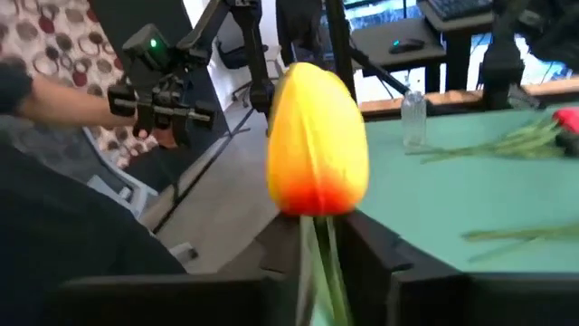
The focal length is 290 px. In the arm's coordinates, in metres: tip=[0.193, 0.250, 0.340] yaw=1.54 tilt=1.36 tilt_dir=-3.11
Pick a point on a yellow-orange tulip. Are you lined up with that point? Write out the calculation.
Yellow-orange tulip: at (318, 172)
Spot straight below the gripper: (323, 213)
Error right in the picture ~ 0.004 m
Error up in the picture ~ -0.010 m (measured parallel to the ground, though from here the point appears above the landing spot)
Picture right, in the arm's axes = (cos(yaw), sin(yaw)) = (cos(1.54), sin(1.54)) = (0.031, 1.000)
Picture up, in the arm's axes = (-sin(yaw), cos(yaw)) = (-1.000, 0.031)
Move = error right * picture right + error up * picture up = 0.004 * (0.031, 1.000) + (-0.010) * (-1.000, 0.031) = (0.010, 0.004) m
Target = tip + move = (0.193, 0.250) + (0.010, 0.004) = (0.203, 0.254) m
Length of the move = sqrt(0.010**2 + 0.004**2) = 0.011 m
Lined up (within 0.02 m)? 0.011 < 0.02, so yes
